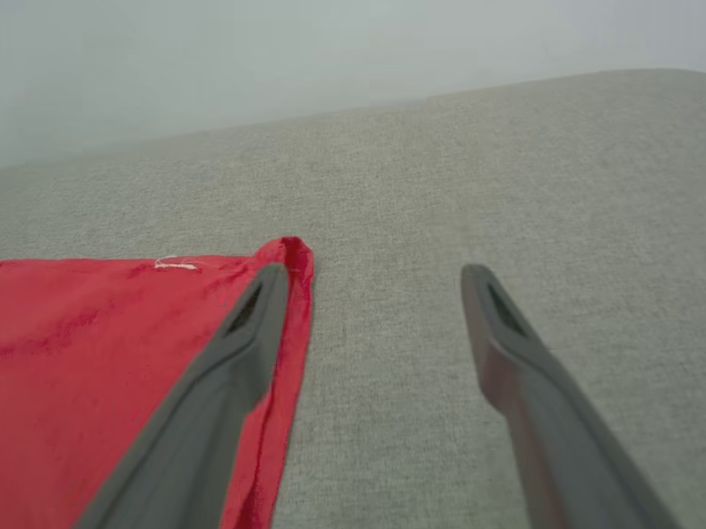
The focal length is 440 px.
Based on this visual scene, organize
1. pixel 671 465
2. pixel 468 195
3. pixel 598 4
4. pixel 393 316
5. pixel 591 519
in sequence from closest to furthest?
1. pixel 591 519
2. pixel 671 465
3. pixel 393 316
4. pixel 468 195
5. pixel 598 4

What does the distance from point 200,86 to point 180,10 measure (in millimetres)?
83

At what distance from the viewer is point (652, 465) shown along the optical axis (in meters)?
0.150

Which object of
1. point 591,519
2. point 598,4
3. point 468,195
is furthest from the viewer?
point 598,4

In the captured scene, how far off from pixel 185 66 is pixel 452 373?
0.479 m

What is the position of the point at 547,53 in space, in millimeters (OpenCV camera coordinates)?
(224, -243, 486)

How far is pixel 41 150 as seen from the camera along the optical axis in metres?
0.581

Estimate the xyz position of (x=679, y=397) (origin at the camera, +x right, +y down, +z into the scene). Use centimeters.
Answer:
(12.5, 5.1, 16.3)

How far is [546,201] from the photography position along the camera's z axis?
0.240 meters

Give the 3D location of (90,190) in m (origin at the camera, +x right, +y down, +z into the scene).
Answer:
(-0.202, -0.058, 0.339)

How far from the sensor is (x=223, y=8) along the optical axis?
45.6 centimetres

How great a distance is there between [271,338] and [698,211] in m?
0.243

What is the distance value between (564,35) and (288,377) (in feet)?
1.618

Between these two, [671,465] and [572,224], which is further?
[572,224]

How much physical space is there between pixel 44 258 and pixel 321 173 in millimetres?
185

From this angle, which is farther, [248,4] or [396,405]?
[248,4]

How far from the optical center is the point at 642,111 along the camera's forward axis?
29.7 cm

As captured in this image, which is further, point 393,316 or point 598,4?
point 598,4

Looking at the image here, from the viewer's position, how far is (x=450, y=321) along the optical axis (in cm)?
19.8

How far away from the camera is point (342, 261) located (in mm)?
233

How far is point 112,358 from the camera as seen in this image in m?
0.213

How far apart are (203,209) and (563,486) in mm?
268

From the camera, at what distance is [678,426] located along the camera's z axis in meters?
0.156
